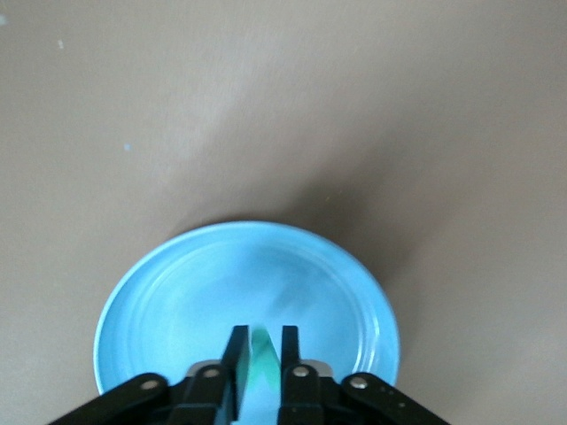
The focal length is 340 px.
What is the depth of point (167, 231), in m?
0.23
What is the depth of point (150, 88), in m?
0.21
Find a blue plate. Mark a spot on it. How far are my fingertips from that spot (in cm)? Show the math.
Where the fingertips would meet: pixel (264, 346), depth ~ 16.4 cm
Blue plate: pixel (260, 274), depth ~ 22.6 cm
Ahead = object depth - fingertip depth = 22.6 - 16.4 = 6.2 cm
Right of the fingertips ~ -0.6 cm
Down from the fingertips ~ -2.4 cm
Total distance = sqrt(ahead**2 + right**2 + down**2) = sqrt(6.2**2 + (-0.6)**2 + (-2.4)**2) = 6.7 cm
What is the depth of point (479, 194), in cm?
23.3
